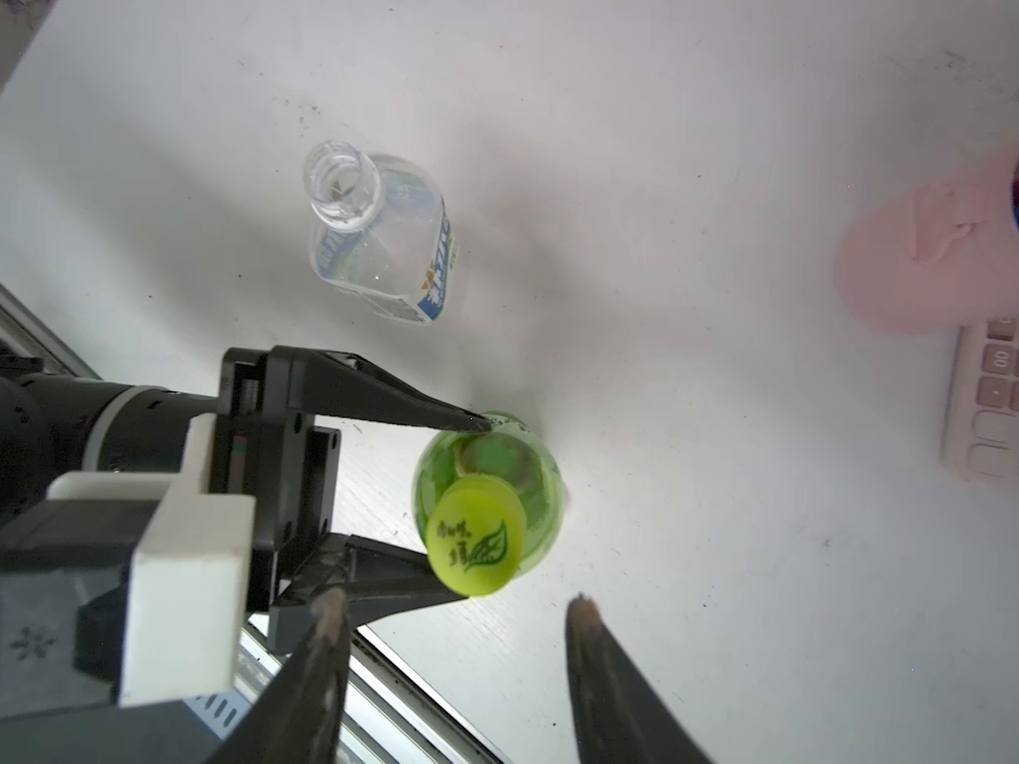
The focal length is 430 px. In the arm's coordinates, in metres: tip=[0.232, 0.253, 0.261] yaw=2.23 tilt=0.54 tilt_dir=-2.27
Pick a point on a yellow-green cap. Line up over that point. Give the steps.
Yellow-green cap: pixel (473, 545)
Where the gripper would land: (494, 468)
Error right in the image ≈ 0.002 m
Error up in the image ≈ 0.007 m, after correcting for the viewing angle (in raw pixels, the point is below the landing spot)
Image right, in the arm's axes = (cos(yaw), sin(yaw)) = (cos(2.23), sin(2.23)) = (-0.612, 0.790)
Image up, in the arm's axes = (-sin(yaw), cos(yaw)) = (-0.790, -0.612)
Move = error right · image right + error up · image up = 0.002 · (-0.612, 0.790) + 0.007 · (-0.790, -0.612) = (-0.007, -0.003) m
Target = tip + move = (0.232, 0.253) + (-0.007, -0.003) = (0.225, 0.250) m
Distance to move = √((-0.007)² + (-0.003)²) = 0.008 m
Lined up before moving (within 0.02 m)? 0.008 < 0.02, so yes
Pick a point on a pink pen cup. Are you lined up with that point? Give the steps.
Pink pen cup: pixel (947, 259)
Where the gripper would land: (494, 468)
Error right in the image ≈ 0.270 m
Error up in the image ≈ 0.128 m
Image right, in the arm's axes = (cos(yaw), sin(yaw)) = (cos(2.23), sin(2.23)) = (-0.612, 0.790)
Image up, in the arm's axes = (-sin(yaw), cos(yaw)) = (-0.790, -0.612)
Move = error right · image right + error up · image up = 0.270 · (-0.612, 0.790) + 0.128 · (-0.790, -0.612) = (-0.266, 0.135) m
Target = tip + move = (0.232, 0.253) + (-0.266, 0.135) = (-0.034, 0.388) m
Distance to move = √((-0.266)² + 0.135²) = 0.298 m
Lined up (within 0.02 m)? 0.298 ≥ 0.02, so no
